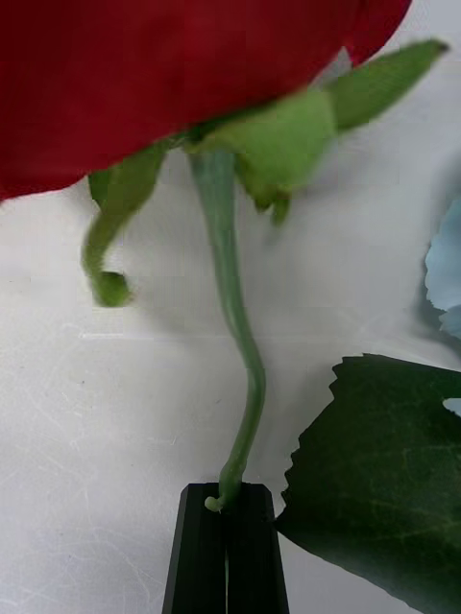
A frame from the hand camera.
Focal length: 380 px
estimated depth of the surface at column 174, row 431	111 mm.
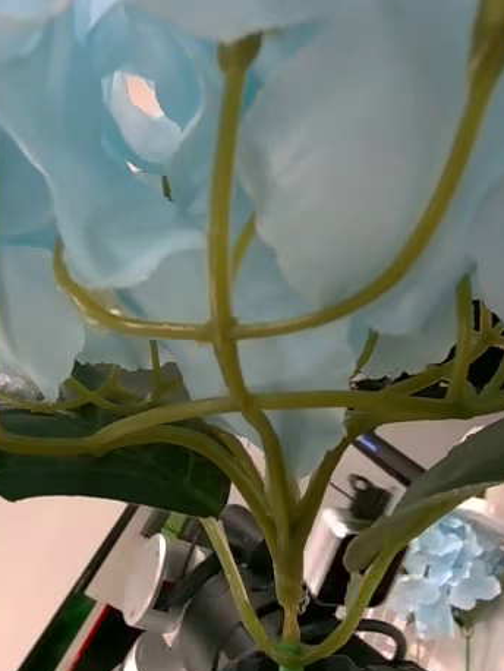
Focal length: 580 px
estimated depth of the surface at column 22, row 597	1664 mm.
